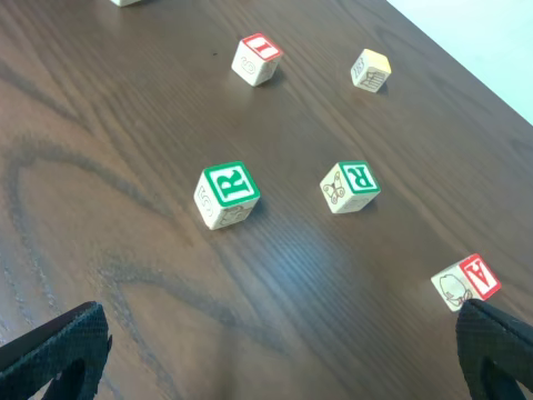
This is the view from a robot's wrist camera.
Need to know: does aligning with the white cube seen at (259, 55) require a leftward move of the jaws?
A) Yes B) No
A
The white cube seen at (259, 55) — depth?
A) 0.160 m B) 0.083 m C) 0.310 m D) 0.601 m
C
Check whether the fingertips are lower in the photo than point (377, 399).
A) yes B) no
B
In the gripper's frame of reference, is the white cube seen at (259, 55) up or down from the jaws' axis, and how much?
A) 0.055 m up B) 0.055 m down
A
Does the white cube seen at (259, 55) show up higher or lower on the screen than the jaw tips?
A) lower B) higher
B
